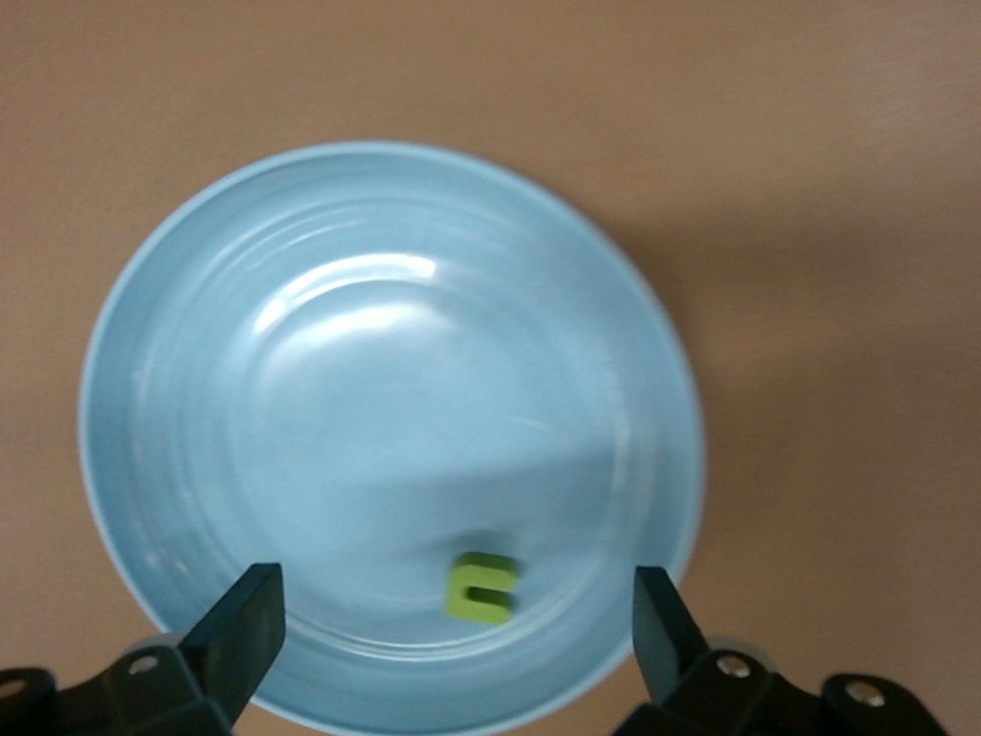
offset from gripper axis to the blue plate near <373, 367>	Left: 32 mm / up: 61 mm.
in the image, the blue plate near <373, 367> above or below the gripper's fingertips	Above.
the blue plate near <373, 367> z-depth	204 mm.
